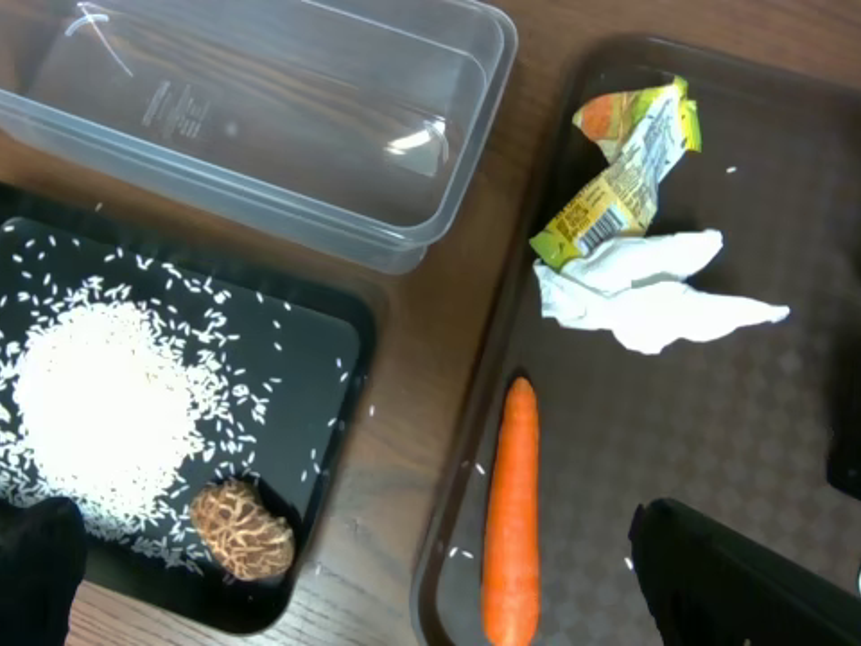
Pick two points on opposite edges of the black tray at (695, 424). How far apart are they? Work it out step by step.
Physical size ≈ 20.9 cm
Edge pixels: (490, 325), (835, 422)
Size in pixels = √((835 - 490)² + (422 - 325)²) = 358 px
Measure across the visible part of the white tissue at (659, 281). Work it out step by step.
Physical size ≈ 6.1 cm
Edge pixels: (652, 238), (671, 342)
Size in pixels = √((671 - 652)² + (342 - 238)²) = 106 px
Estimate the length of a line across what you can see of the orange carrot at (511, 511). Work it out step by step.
Physical size ≈ 2.6 cm
Edge pixels: (488, 511), (537, 511)
Size in pixels = 537 - 488 = 49 px
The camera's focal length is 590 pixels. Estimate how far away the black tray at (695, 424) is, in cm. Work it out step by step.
Distance = focal length × physical size / size in pixels = 590 × 20.9 / 358 = 34.4 cm
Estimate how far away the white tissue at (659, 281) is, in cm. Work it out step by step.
Distance = focal length × physical size / size in pixels = 590 × 6.1 / 106 = 34.0 cm
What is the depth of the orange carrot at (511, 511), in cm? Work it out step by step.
Distance = focal length × physical size / size in pixels = 590 × 2.6 / 49 = 31.3 cm
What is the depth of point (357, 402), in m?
0.35
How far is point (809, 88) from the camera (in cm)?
37.7
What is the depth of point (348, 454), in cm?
34.5
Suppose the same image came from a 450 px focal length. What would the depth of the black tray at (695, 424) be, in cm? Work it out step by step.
Distance = focal length × physical size / size in pixels = 450 × 20.9 / 358 = 26.3 cm
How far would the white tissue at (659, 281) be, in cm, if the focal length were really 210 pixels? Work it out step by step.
Distance = focal length × physical size / size in pixels = 210 × 6.1 / 106 = 12.1 cm
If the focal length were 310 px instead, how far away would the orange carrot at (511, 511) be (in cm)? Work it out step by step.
Distance = focal length × physical size / size in pixels = 310 × 2.6 / 49 = 16.4 cm
